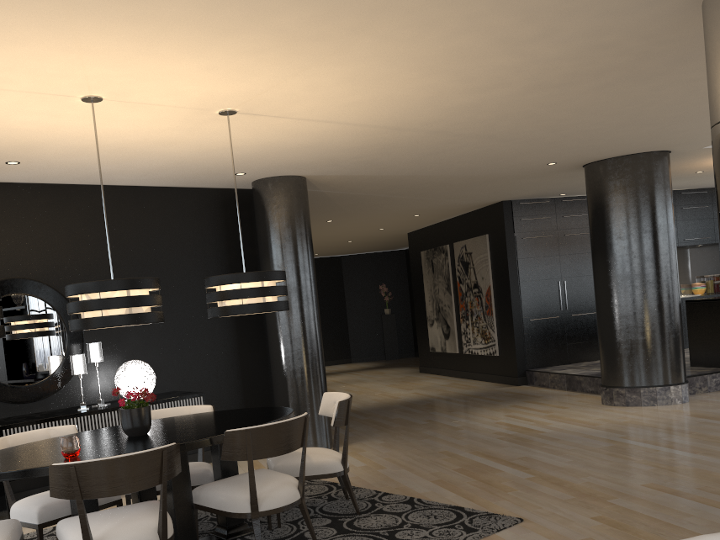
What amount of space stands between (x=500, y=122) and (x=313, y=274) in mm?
2403

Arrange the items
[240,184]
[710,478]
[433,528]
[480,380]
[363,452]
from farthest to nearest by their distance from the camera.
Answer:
[480,380], [240,184], [363,452], [710,478], [433,528]

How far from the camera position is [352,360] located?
18718 millimetres

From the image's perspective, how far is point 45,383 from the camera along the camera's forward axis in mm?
6241

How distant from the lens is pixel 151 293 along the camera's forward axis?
23.0ft

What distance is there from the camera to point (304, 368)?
7.24m

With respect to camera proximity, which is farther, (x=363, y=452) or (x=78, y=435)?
(x=363, y=452)

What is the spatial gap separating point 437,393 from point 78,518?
779 cm

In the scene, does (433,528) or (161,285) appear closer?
(433,528)

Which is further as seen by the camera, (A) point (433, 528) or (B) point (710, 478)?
(B) point (710, 478)

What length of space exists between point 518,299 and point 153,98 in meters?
7.61

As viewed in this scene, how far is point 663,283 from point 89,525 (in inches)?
260

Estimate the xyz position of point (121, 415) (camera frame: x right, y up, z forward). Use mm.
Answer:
(-1388, -845, 4214)

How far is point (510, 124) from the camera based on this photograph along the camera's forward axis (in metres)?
6.18

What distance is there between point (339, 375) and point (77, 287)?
11.7m

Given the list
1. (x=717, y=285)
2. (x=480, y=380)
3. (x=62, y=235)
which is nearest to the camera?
(x=62, y=235)

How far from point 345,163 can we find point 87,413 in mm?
3213

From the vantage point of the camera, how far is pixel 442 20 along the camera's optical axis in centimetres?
377

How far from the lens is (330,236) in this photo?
45.3 ft

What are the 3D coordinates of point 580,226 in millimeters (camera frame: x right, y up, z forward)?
(3323, 637, 11449)

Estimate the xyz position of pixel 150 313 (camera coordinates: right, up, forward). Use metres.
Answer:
(-1.18, -0.24, 4.16)

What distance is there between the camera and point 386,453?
6838mm

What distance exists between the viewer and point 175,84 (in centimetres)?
427
